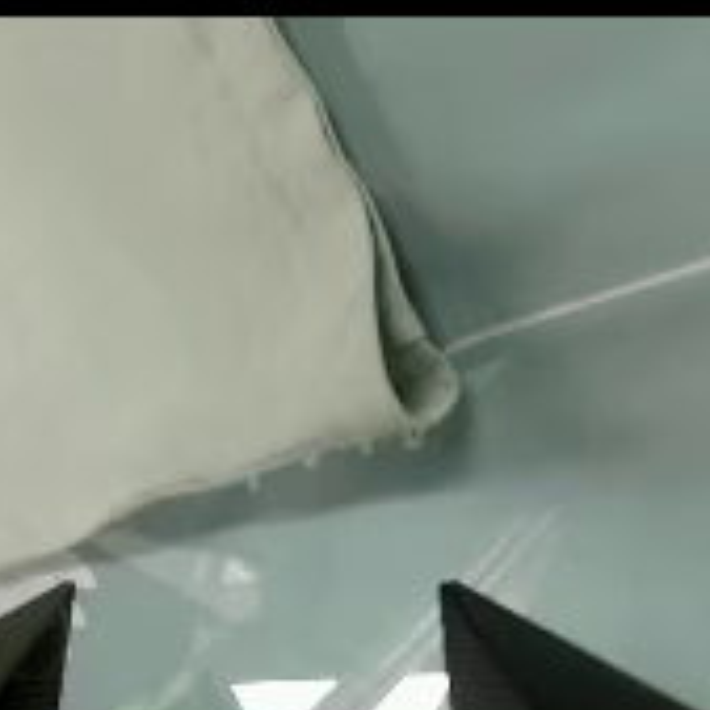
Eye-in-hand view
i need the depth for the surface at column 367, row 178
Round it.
roughly 20 cm
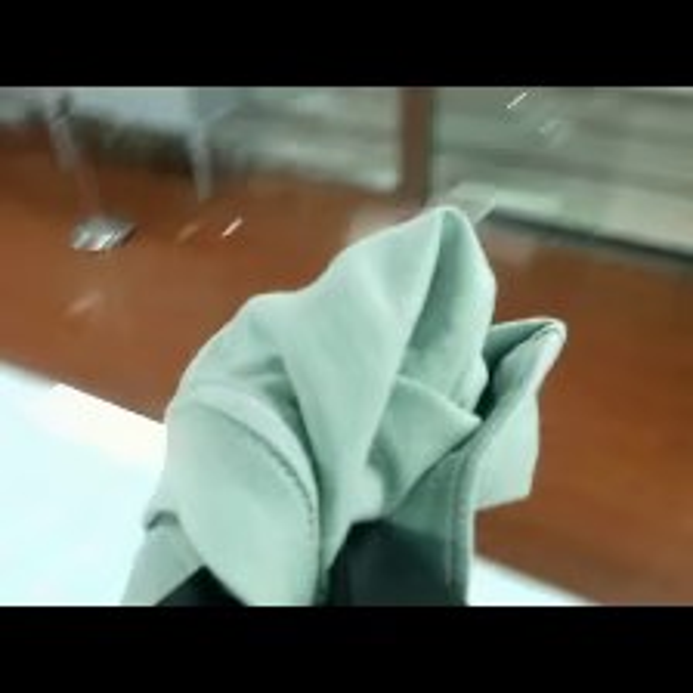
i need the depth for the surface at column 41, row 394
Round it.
roughly 102 cm
